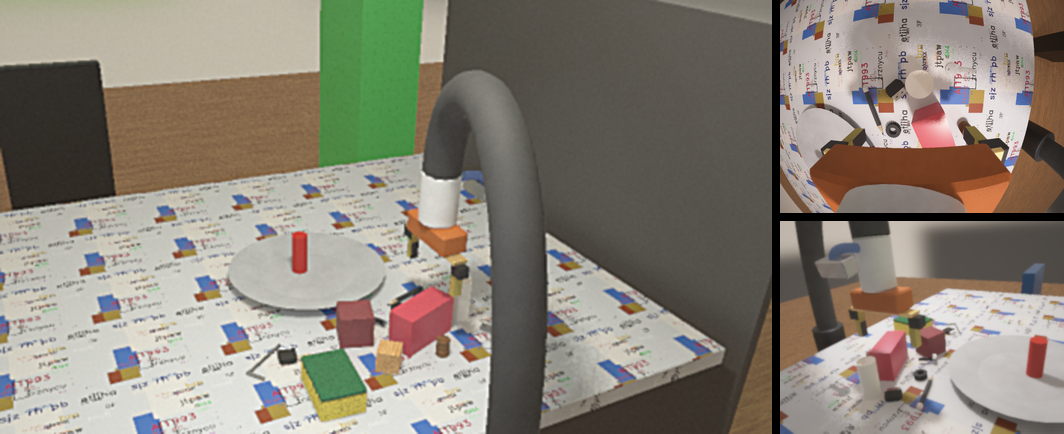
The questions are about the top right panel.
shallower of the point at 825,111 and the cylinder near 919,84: The cylinder near 919,84.
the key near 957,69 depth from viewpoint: 20 cm.
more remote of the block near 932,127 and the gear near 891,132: The gear.
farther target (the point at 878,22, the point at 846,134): The point at 846,134.
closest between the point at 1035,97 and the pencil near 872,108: The pencil near 872,108.
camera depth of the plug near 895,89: 20 cm.
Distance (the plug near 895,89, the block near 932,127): 8 cm.
